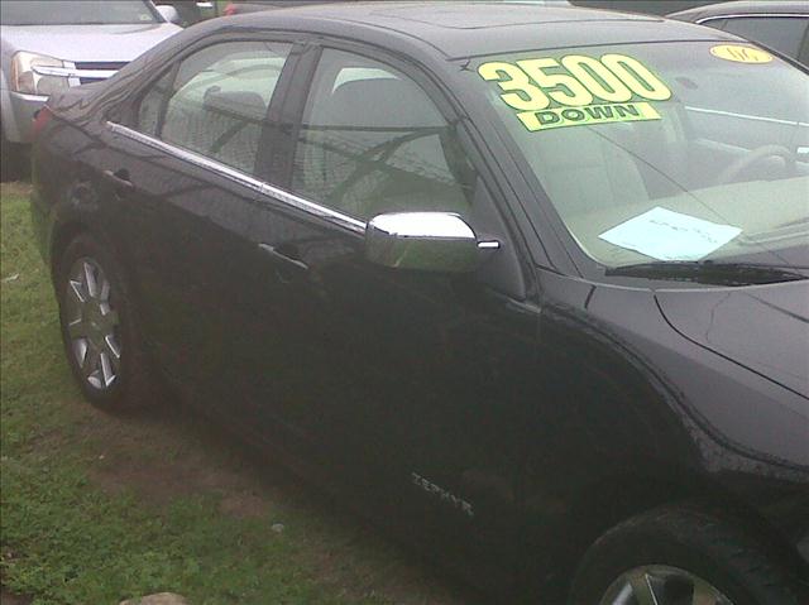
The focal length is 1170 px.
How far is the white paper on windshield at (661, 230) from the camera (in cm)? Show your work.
Edge pixels: (598, 237), (742, 230)
Physical size ≈ 35.3 cm
Size in the image = √((742 - 598)² + (237 - 230)²) = 144 px
Depth = focal length × physical size / size in the image = 1170 × 35.3 / 144 = 286.8 cm
